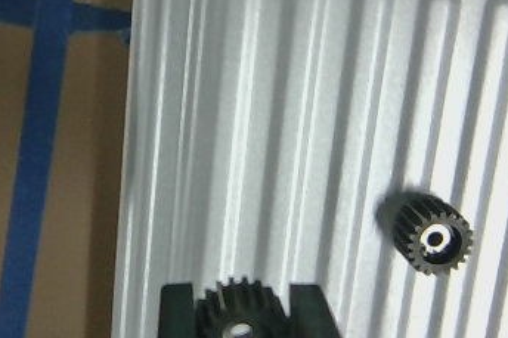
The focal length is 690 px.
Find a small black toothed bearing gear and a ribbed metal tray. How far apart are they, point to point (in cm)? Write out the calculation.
Small black toothed bearing gear: pixel (431, 235), depth ≈ 21.0 cm
Ribbed metal tray: pixel (350, 39), depth ≈ 20.4 cm
Offset across the image ≈ 6.5 cm
Depth offset = 21.0 - 20.4 = 0.6 cm
Straight-line distance = sqrt(offset across the image^2 + depth offset^2) = sqrt(6.5^2 + 0.6^2) = 6.5 cm
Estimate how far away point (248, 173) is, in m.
0.210
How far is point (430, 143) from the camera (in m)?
0.212
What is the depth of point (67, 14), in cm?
19.8
